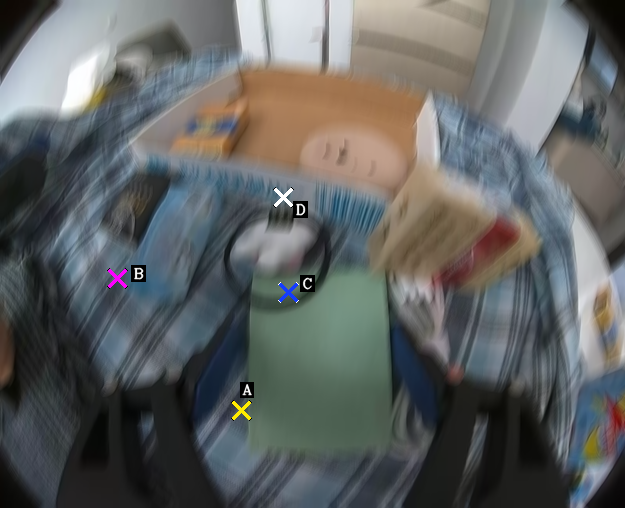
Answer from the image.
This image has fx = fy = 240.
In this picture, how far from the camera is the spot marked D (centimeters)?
13.9
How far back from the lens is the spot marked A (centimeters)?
10.1
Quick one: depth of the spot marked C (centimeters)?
12.0
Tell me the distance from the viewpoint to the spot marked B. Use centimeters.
13.3
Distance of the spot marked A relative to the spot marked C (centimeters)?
6.7
